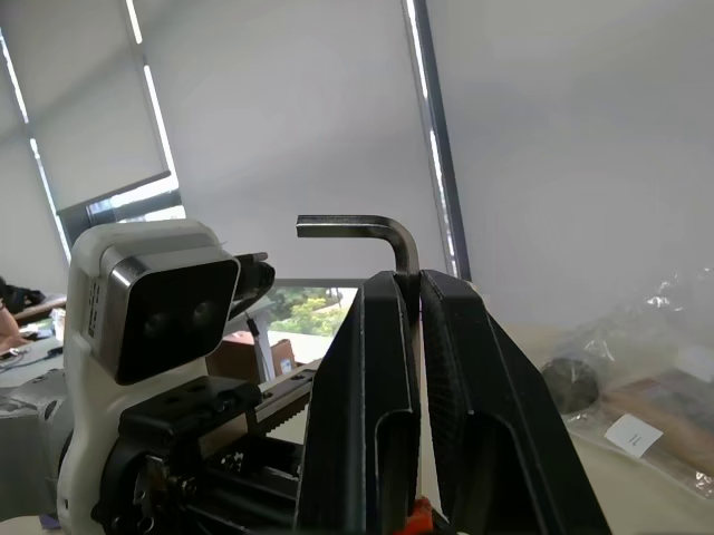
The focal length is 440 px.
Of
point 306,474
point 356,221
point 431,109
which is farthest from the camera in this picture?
point 431,109

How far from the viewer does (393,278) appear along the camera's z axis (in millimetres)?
93

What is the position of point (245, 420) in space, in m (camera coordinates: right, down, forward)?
(-0.038, 0.055, 0.157)

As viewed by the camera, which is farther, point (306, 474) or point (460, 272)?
point (460, 272)

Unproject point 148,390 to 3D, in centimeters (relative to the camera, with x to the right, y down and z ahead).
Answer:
(-6.6, 4.0, 14.2)

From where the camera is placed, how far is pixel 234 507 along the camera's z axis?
0.12 metres

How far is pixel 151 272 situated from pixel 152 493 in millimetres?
65

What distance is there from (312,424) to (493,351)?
0.03 meters

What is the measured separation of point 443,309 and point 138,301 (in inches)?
3.37

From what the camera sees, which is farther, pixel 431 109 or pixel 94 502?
pixel 431 109

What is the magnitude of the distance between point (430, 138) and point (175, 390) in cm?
86.7

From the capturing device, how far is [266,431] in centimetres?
16.8

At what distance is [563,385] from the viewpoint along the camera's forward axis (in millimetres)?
421

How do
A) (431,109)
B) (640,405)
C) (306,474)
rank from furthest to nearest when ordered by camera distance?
(431,109), (640,405), (306,474)

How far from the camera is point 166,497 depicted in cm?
12.5

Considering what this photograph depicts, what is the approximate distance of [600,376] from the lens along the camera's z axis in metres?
0.42

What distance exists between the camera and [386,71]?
0.96 meters

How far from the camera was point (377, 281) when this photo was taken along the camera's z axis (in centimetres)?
9.0

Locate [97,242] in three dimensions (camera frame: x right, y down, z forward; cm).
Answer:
(-7.1, -0.7, 12.2)

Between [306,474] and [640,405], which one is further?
[640,405]

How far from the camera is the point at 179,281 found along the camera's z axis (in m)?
0.13

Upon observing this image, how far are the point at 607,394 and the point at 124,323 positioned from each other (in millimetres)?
423

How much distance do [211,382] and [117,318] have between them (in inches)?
1.93
